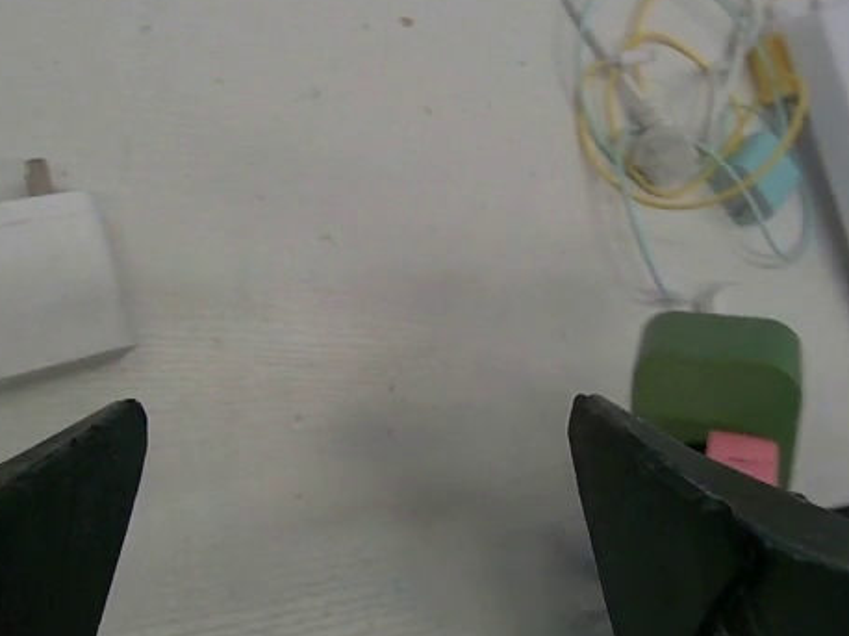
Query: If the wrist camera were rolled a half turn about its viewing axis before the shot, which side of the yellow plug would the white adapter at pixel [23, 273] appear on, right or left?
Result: right
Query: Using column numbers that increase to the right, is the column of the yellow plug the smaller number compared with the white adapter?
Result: no
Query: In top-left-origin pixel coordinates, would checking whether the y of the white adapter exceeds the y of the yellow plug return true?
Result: yes
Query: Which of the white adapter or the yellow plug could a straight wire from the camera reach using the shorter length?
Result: the white adapter
